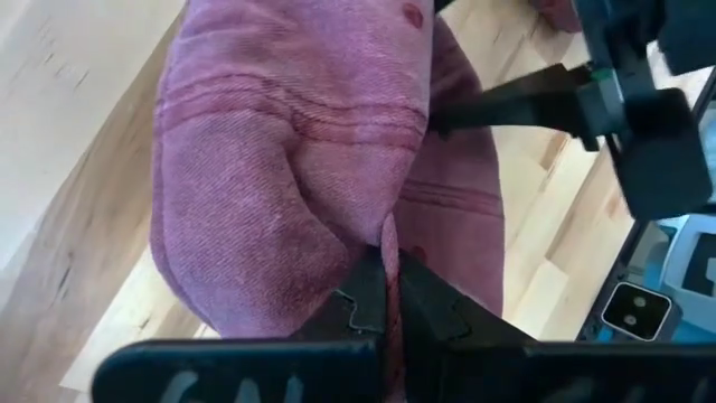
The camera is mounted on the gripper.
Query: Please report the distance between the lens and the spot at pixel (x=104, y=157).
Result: I'd say 16.6 centimetres.
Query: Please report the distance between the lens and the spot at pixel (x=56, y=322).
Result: I'd say 16.9 centimetres.
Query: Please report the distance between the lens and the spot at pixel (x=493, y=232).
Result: I'd say 18.9 centimetres.
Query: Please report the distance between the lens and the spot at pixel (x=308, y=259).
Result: I'd say 10.0 centimetres.
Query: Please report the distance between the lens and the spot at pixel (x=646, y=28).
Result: I'd say 13.5 centimetres.
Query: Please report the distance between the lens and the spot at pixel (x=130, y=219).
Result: I'd say 17.5 centimetres.
